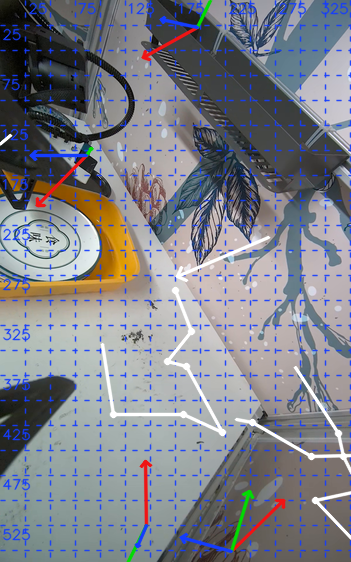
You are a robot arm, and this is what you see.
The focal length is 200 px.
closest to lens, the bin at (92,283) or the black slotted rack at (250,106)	the black slotted rack
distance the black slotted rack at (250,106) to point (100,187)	44.9 centimeters
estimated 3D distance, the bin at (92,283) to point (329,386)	49.3 centimeters
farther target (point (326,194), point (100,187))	point (100,187)
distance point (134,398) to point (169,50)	60.1 centimeters
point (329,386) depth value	41.3 centimeters
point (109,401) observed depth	32.8 centimeters
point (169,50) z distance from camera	32.9 centimeters
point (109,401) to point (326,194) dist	51.6 centimeters
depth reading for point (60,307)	36.4 centimeters
